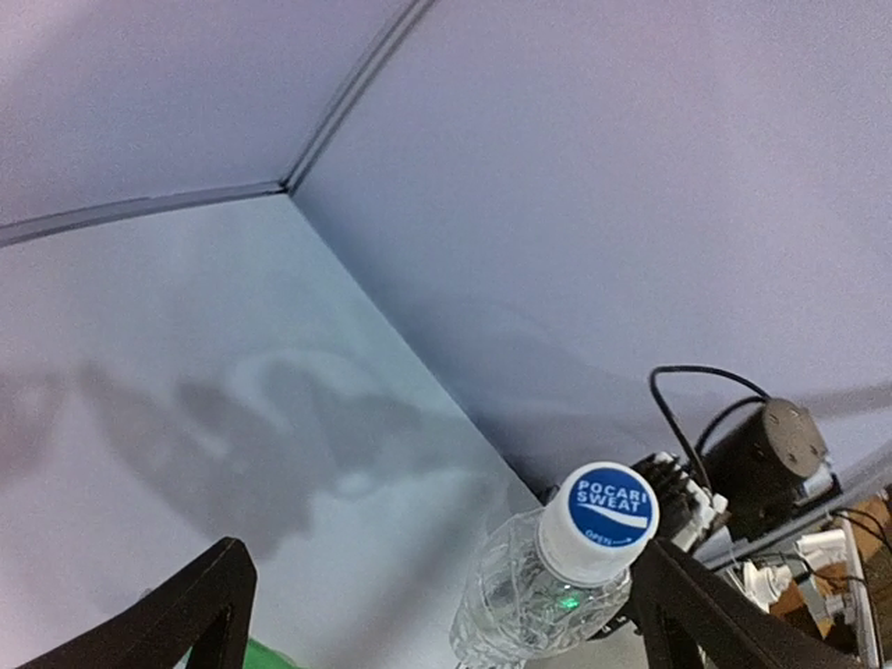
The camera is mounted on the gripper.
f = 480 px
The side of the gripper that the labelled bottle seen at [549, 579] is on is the right.
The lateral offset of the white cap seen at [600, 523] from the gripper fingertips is 1.6 in right.
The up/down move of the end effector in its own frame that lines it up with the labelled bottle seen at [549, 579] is 1.3 in down.
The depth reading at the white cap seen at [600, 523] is 4.4 in.
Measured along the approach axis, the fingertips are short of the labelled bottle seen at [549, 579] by 0.8 in.
